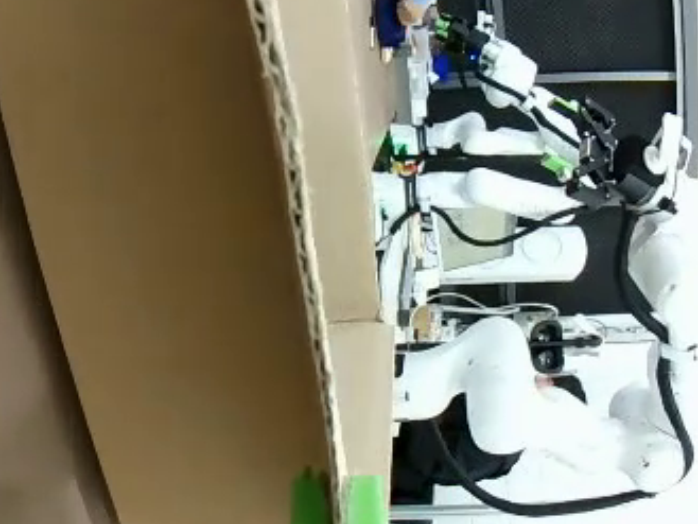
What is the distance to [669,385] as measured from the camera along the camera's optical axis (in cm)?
114.6

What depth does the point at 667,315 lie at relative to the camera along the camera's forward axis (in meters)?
1.021

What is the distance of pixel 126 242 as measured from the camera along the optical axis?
0.763 ft

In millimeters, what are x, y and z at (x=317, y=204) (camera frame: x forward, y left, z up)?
(549, 22, 41)

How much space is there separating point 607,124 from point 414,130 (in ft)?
7.260

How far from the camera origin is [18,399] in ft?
0.819

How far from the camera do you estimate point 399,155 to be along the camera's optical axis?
2859 mm

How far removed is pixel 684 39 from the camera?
14.939 ft

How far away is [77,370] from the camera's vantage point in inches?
10.21

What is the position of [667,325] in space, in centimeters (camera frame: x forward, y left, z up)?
(103.4, -45.5, -8.5)

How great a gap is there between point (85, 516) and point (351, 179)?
1.103ft

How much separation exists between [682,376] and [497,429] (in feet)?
1.011

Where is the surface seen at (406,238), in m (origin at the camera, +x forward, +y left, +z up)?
(2.971, -0.222, 0.092)

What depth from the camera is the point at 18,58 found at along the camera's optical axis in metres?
0.219

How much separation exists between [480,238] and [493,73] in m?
0.547

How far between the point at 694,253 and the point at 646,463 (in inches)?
16.92

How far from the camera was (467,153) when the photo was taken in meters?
3.076

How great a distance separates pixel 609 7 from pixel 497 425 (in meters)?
4.193
